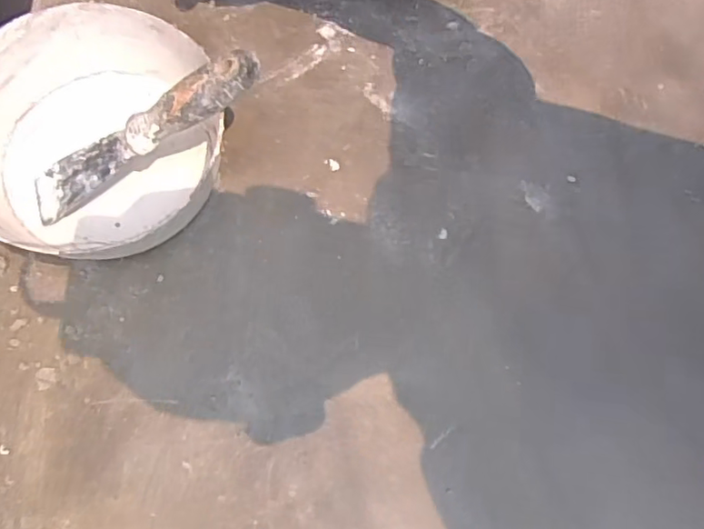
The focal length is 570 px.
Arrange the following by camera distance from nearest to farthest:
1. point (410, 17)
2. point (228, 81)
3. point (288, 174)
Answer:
1. point (228, 81)
2. point (288, 174)
3. point (410, 17)

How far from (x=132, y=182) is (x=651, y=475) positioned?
43.2 centimetres

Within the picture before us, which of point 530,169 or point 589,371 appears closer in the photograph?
point 589,371

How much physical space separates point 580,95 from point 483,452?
30.9 cm

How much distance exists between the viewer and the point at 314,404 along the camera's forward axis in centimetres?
39.9

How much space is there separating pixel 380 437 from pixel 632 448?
17.3 cm

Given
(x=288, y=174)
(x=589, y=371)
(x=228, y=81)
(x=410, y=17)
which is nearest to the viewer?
(x=228, y=81)

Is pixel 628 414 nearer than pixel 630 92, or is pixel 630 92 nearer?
pixel 628 414

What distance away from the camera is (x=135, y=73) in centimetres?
46.3

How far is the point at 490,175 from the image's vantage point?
1.517 ft

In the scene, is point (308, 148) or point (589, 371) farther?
point (308, 148)

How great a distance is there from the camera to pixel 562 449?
1.285 ft

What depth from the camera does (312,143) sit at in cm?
46.4

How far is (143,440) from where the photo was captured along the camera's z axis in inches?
15.18

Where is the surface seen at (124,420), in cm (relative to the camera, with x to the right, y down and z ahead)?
(-15.4, 10.6, 38.9)

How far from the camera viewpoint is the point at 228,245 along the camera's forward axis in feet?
1.421

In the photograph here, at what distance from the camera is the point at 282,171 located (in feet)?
1.498

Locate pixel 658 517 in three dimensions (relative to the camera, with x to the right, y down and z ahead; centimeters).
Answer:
(20.3, 16.8, 38.4)

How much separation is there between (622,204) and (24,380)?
46.3 cm

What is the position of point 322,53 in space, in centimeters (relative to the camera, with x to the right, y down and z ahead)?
(-2.5, -18.4, 49.2)

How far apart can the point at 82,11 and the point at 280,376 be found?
1.006 feet

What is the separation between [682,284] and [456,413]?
204 millimetres

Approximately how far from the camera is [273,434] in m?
0.390
